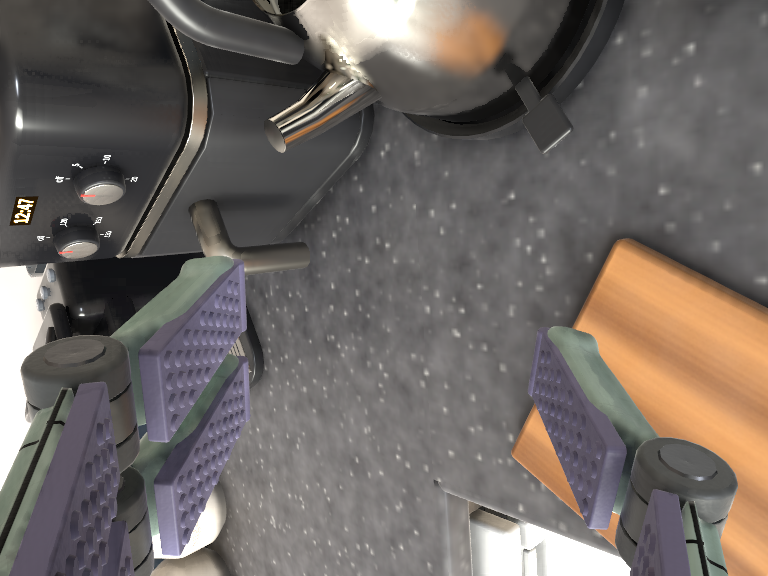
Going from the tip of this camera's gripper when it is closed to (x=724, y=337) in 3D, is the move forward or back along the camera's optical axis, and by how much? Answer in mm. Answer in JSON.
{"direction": "forward", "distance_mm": 196}

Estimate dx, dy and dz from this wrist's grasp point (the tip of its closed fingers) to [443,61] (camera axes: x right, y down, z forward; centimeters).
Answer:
(3.4, -15.4, 20.9)

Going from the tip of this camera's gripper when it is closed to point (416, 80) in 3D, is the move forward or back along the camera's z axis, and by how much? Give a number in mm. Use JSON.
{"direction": "forward", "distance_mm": 223}

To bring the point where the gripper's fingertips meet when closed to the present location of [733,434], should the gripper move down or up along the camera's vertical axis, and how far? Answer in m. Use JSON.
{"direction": "down", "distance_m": 0.063}

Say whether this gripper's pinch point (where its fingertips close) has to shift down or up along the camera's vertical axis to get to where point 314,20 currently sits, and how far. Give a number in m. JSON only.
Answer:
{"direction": "up", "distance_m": 0.167}

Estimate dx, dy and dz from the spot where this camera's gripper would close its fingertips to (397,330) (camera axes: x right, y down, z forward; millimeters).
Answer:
(12, 19, 421)

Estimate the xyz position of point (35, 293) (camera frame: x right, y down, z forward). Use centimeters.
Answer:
(-51.9, 0.8, 86.1)

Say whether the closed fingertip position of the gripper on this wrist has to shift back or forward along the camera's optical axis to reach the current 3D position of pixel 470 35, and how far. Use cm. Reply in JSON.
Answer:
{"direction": "forward", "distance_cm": 19.8}

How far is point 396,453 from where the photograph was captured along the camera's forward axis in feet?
1.888

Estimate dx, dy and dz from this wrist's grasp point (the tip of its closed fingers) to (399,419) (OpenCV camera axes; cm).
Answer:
(1.4, 10.8, 43.5)

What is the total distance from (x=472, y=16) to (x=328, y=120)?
0.104 m

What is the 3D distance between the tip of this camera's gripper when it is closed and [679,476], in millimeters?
62

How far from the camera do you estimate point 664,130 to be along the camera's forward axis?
1.165ft

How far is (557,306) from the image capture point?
0.424 meters

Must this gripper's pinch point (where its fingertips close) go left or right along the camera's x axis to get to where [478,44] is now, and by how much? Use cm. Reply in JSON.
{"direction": "right", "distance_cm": 5.4}

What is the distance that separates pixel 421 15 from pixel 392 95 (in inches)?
2.76

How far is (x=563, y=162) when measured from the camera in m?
0.406

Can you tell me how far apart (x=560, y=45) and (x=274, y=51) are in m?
0.179

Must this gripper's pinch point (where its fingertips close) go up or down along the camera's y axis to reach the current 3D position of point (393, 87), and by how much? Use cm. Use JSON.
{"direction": "up", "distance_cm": 14.7}

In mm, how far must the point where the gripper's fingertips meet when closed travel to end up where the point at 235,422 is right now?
39
